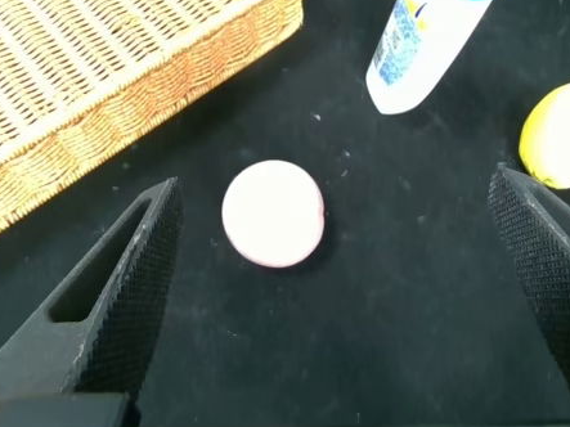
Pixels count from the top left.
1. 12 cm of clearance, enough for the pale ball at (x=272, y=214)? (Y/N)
Y.
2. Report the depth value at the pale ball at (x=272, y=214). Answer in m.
0.259 m.
